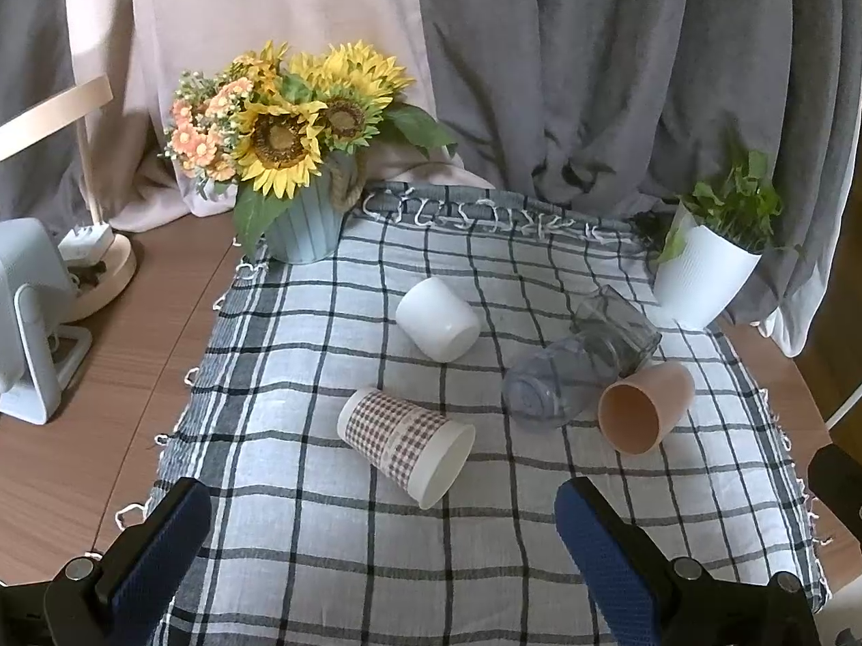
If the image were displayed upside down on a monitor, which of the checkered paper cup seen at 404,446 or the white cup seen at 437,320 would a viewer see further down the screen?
the white cup
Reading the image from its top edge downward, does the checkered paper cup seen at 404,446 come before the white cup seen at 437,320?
no
